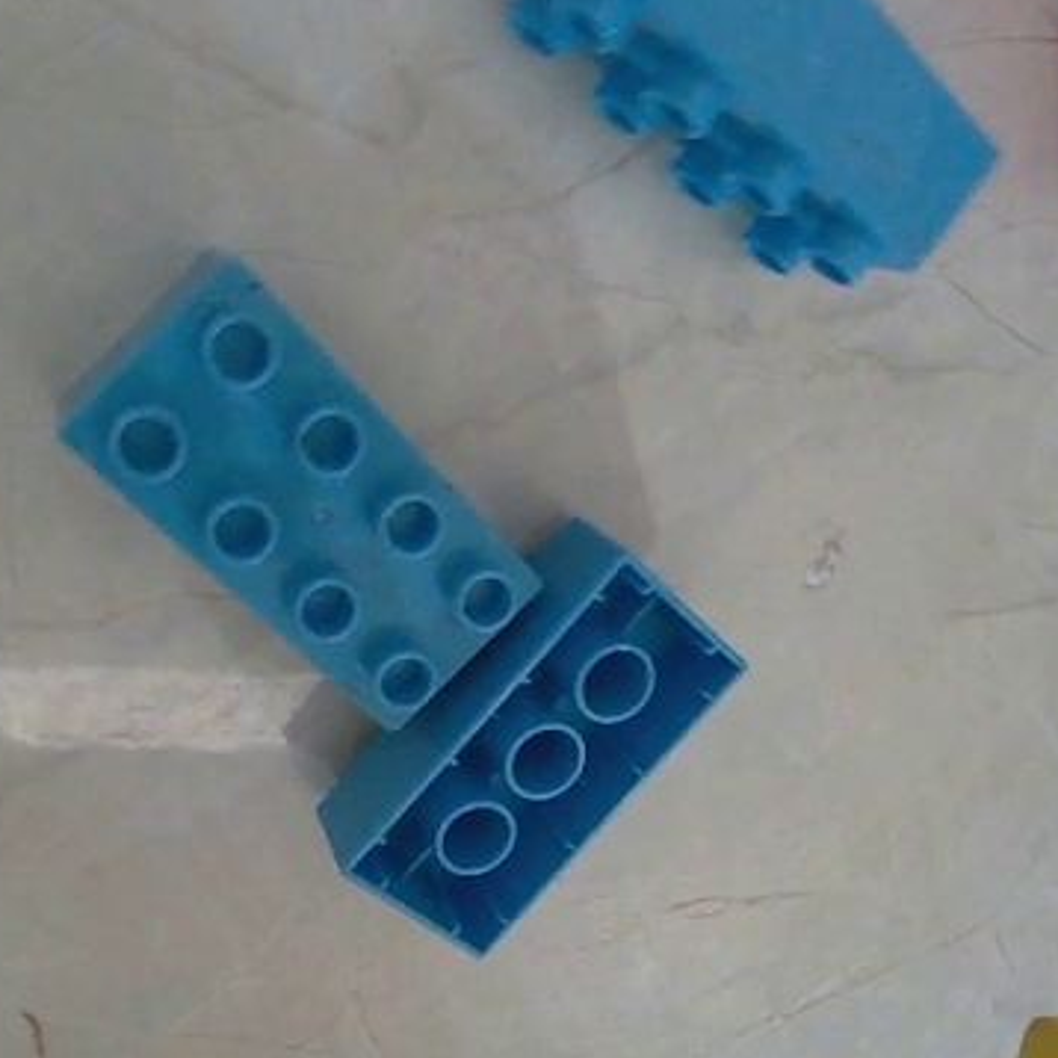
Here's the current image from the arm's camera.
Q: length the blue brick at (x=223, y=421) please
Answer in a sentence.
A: Measured end to end, the blue brick at (x=223, y=421) is approximately 6.4 centimeters.
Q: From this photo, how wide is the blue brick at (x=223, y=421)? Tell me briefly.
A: The width of the blue brick at (x=223, y=421) is 3.0 centimeters.
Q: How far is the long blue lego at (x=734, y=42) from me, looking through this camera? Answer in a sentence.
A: The distance between the camera and the long blue lego at (x=734, y=42) comes out to 13.7 centimeters.
